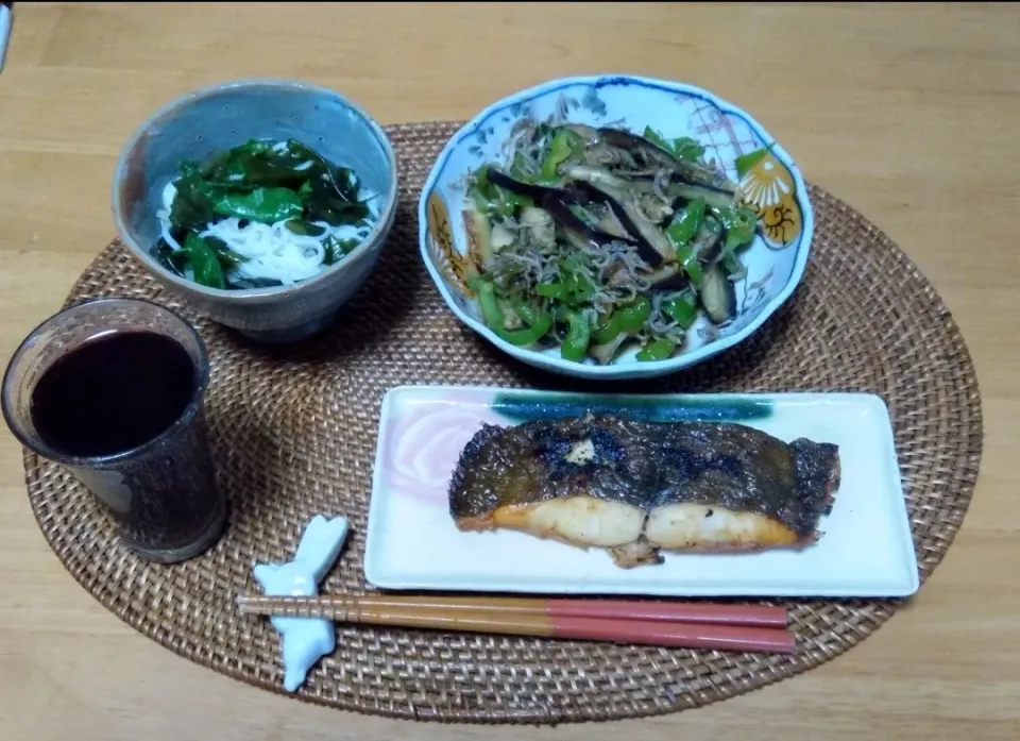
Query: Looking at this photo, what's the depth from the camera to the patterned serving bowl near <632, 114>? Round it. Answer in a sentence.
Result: The camera is separated from the patterned serving bowl near <632, 114> by 65 cm.
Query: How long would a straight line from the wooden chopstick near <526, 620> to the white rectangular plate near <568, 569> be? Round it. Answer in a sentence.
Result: The wooden chopstick near <526, 620> and the white rectangular plate near <568, 569> are 3 cm apart.
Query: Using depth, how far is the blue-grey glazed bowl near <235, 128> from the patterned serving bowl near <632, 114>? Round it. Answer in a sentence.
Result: A straight line from the blue-grey glazed bowl near <235, 128> to the patterned serving bowl near <632, 114> would be 19 cm long.
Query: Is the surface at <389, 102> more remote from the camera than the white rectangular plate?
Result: yes
